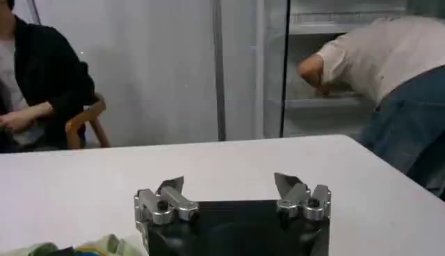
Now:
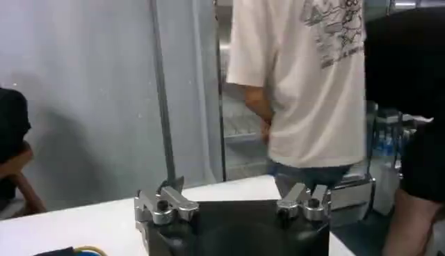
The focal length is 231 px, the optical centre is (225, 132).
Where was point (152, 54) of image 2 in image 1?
[212, 13]
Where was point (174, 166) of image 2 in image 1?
[226, 130]
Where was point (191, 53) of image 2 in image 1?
[251, 12]
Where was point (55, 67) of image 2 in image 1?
[122, 25]
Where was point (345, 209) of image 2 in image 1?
hidden
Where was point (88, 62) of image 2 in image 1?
[151, 21]
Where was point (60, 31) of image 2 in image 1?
out of view
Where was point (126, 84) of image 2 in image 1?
[185, 44]
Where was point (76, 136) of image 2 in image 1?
[137, 94]
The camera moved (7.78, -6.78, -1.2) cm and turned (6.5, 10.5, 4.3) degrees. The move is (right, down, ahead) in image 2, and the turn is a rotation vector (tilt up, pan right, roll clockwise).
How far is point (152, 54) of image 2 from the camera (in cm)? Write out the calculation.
Same point in image 1: (212, 13)
Lens distortion: small
Without the rotation = (212, 13) rotated by (-6.5, -10.5, -4.3) degrees = (162, 44)
Parallax in x = 162 - 152 = 10 px
Pixels from centre = 162 - 225 = -63 px
Depth = (focal length * move right - pixels from centre * move ahead) / parallax = (231 * 7.78 - (-63) * (-1.2)) / 10 = (1797.18 - 75.6) / 10 = 1721.58 / 10 = 172.2 cm
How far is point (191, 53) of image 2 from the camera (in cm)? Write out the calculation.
Same point in image 1: (251, 12)
Lens distortion: small
Without the rotation = (251, 12) rotated by (-6.5, -10.5, -4.3) degrees = (201, 44)
Parallax in x = 201 - 191 = 10 px
Pixels from centre = 201 - 225 = -24 px
Depth = (focal length * move right - pixels from centre * move ahead) / parallax = (231 * 7.78 - (-24) * (-1.2)) / 10 = (1797.18 - 28.8) / 10 = 1768.38 / 10 = 176.8 cm
